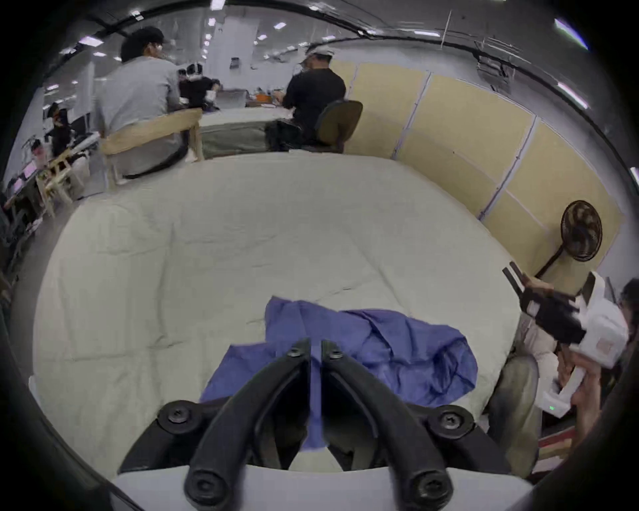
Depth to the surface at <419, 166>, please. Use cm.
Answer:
The depth is 140 centimetres.
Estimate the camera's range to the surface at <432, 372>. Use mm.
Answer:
Around 226 millimetres.
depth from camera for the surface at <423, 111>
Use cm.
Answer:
Around 117 centimetres.
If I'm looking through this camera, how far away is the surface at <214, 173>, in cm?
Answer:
It's roughly 57 centimetres from the lens.
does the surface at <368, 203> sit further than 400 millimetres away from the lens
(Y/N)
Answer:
Y
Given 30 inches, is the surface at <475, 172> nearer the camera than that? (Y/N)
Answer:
N
